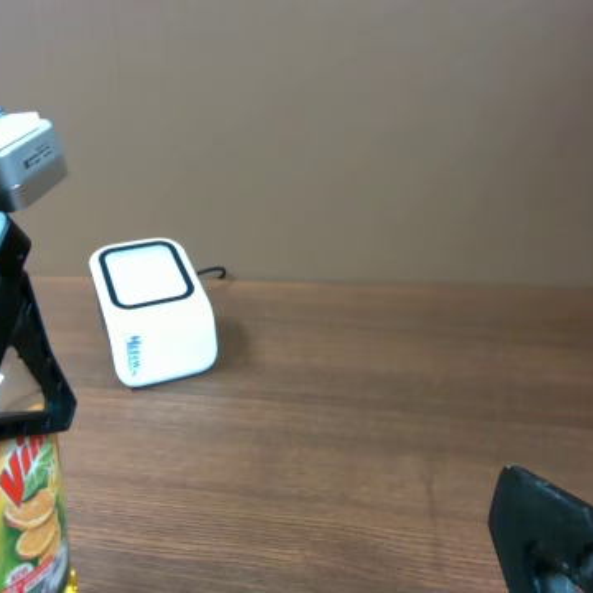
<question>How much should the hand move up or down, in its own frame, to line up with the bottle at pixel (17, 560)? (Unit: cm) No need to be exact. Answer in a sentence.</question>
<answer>Go 12 cm down.</answer>
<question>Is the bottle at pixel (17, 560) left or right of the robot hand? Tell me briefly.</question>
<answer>Left, as far as I can tell.</answer>
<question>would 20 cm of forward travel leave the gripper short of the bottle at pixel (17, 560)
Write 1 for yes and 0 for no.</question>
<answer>0</answer>
